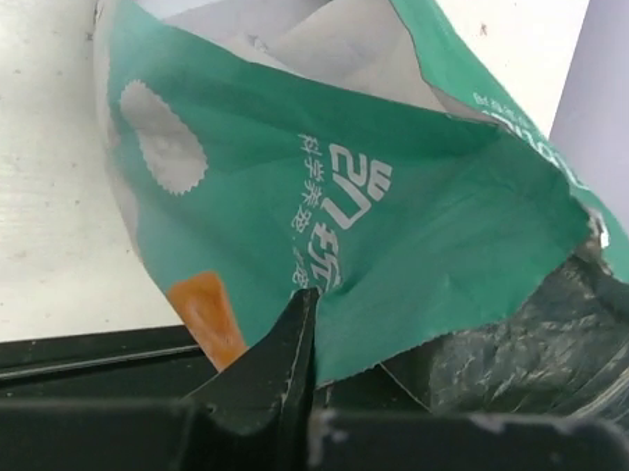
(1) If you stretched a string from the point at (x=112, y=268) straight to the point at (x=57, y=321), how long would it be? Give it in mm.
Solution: 55
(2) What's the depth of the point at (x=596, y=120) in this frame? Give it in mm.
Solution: 707
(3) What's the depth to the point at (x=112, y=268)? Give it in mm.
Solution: 433
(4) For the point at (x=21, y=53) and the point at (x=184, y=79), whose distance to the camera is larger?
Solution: point at (x=21, y=53)
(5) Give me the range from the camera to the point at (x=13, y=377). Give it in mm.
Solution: 418
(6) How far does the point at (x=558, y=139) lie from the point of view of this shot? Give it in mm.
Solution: 747
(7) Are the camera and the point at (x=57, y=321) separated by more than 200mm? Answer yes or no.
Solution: Yes
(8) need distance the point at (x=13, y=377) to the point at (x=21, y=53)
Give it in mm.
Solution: 235
